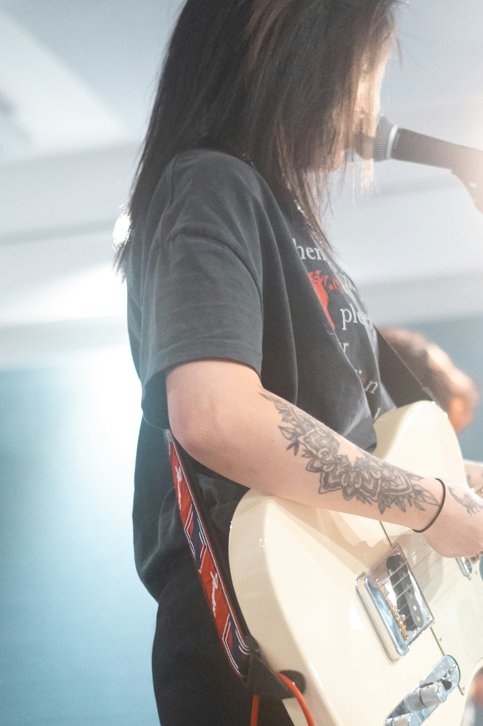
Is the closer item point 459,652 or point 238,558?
point 238,558

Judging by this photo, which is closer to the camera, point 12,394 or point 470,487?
point 470,487

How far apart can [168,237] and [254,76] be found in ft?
0.80

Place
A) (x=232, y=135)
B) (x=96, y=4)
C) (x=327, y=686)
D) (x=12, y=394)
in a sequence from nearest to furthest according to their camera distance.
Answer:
(x=327, y=686)
(x=232, y=135)
(x=96, y=4)
(x=12, y=394)

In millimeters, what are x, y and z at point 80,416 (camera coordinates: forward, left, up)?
(3916, 432, -146)

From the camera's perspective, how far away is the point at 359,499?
1355mm

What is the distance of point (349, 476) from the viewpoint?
1350mm

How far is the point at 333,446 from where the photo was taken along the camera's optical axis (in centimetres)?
135

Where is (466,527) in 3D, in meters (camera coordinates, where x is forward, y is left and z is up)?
(1.40, -0.22, -0.16)

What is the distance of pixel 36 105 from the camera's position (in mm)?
3865

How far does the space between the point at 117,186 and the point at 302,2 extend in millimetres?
2502

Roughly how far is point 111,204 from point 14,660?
1266 millimetres

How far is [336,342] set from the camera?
1.47m

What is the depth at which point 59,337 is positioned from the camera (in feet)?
13.3

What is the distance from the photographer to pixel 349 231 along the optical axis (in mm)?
3791

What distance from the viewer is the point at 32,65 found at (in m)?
3.68

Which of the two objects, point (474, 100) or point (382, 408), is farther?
point (474, 100)

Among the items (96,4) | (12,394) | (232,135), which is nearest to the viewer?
(232,135)

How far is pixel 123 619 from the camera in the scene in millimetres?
3687

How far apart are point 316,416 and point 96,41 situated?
2126 millimetres

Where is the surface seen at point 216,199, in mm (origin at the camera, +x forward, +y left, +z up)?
(1407, 23, 157)

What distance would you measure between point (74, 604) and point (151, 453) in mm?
2362

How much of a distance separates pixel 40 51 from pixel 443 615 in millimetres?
2410
